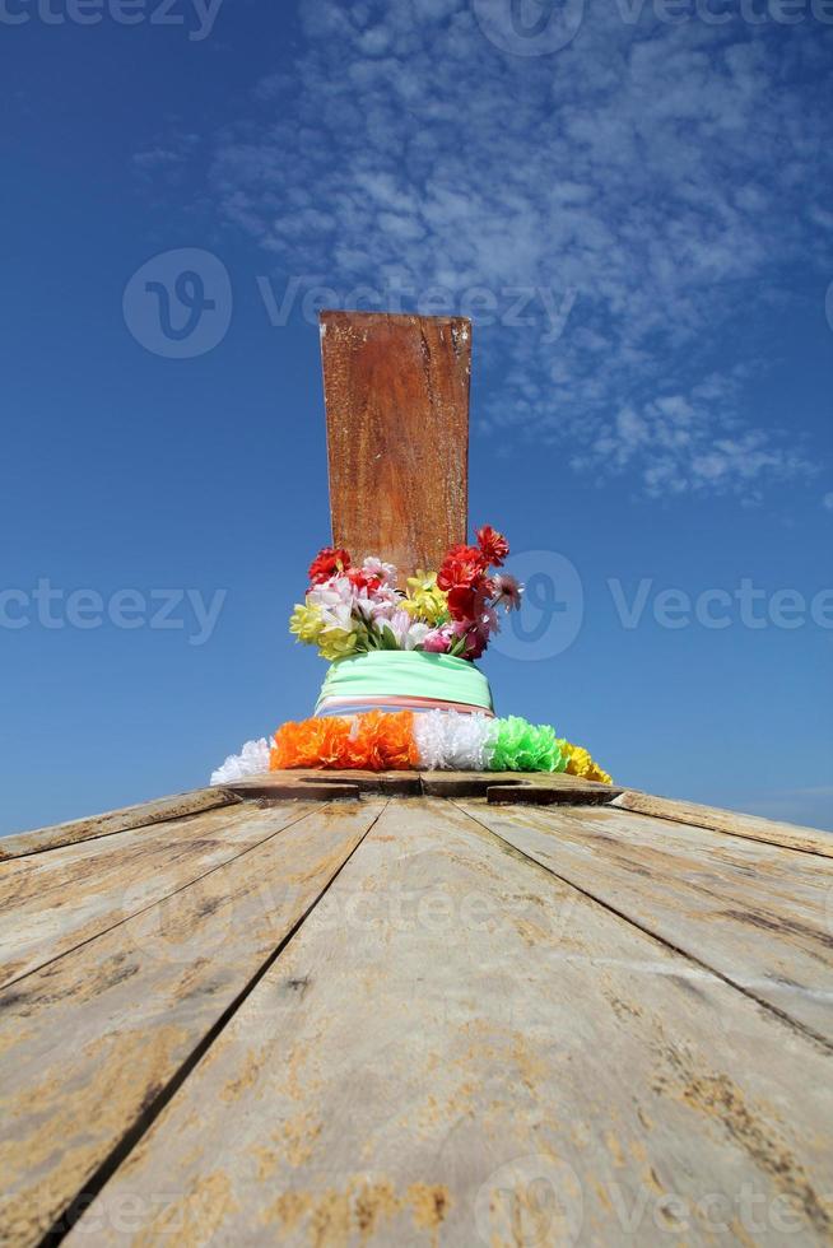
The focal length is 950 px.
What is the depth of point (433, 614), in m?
1.528
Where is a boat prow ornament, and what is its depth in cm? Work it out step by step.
Pixel: (403, 576)
Edge pixels: (391, 316), (414, 771)
Span in the image = √((414 - 391)² + (771 - 316)²) = 456 px
Physical span ≈ 73.4 cm
Distance = focal length × physical span / span in the image = 950 × 73.4 / 456 = 152.9 cm
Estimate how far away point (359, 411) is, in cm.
170.9
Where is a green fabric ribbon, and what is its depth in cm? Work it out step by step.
Pixel: (406, 678)
Edge pixels: (326, 675), (488, 681)
Span in the image = √((488 - 326)² + (681 - 675)²) = 162 px
Physical span ≈ 24.8 cm
Distance = focal length × physical span / span in the image = 950 × 24.8 / 162 = 145.4 cm
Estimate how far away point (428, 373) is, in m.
1.739
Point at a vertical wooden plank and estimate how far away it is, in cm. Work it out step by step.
Pixel: (396, 434)
Edge pixels: (391, 315), (404, 574)
Span in the image = √((404 - 391)² + (574 - 315)²) = 259 px
Physical span ≈ 46.7 cm
Distance = focal length × physical span / span in the image = 950 × 46.7 / 259 = 171.3 cm
